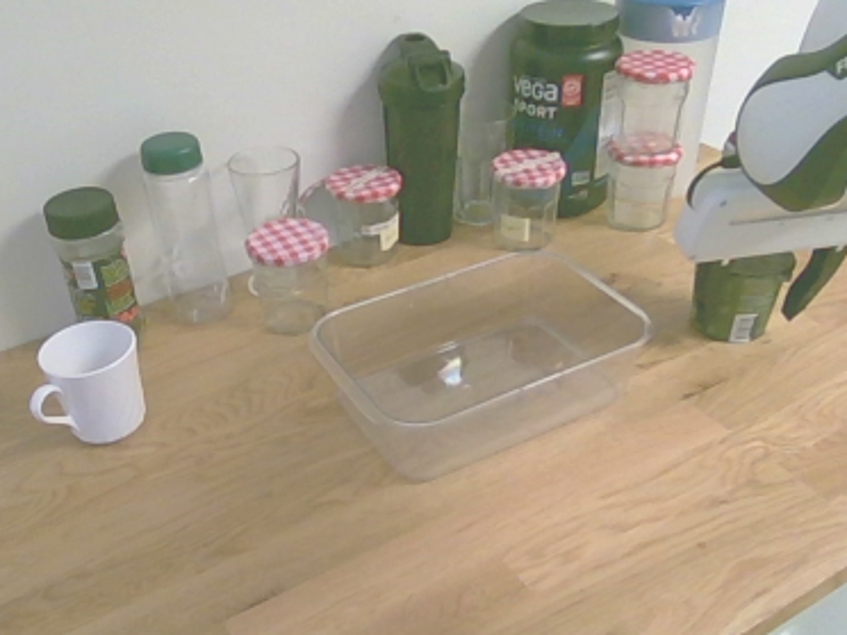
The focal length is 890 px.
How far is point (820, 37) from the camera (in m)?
0.63
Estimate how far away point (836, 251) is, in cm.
78.3
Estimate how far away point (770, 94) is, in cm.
56.2
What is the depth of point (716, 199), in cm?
70.9
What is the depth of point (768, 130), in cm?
56.2
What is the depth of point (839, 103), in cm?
51.6
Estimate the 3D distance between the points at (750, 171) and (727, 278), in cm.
21.8
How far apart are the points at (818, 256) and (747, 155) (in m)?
0.27
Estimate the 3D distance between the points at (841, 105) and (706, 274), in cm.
29.5
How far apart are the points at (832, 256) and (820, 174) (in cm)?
27.9
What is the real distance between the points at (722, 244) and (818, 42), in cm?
17.3
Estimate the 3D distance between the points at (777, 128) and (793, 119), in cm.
1.2
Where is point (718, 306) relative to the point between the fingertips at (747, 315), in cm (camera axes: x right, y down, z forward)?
-4.2, -0.6, -3.4
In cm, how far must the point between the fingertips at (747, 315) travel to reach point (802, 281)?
5.6
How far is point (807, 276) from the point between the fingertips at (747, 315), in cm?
6.1
